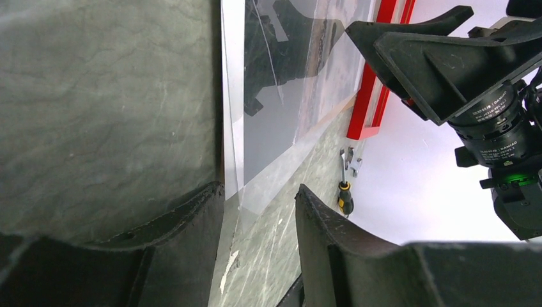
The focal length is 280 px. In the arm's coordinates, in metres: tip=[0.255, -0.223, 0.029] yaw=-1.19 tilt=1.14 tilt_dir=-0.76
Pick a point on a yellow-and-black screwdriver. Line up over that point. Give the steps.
Yellow-and-black screwdriver: at (345, 195)
Going straight down, the gripper lands at: (229, 178)
Offset right in the picture ≈ 0.331 m
Offset up in the picture ≈ -0.227 m
Picture right, in the arm's axes = (cos(yaw), sin(yaw)) = (cos(-1.19), sin(-1.19)) = (0.372, -0.928)
Picture up, in the arm's axes = (-sin(yaw), cos(yaw)) = (0.928, 0.372)
Move = offset right * picture right + offset up * picture up = 0.331 * (0.372, -0.928) + (-0.227) * (0.928, 0.372) = (-0.088, -0.392) m
Target = tip + move = (0.255, -0.223) + (-0.088, -0.392) = (0.167, -0.615) m
Length of the move = sqrt((-0.088)^2 + (-0.392)^2) = 0.402 m
Lined up to begin with (within 0.02 m)? 0.402 >= 0.02, so no
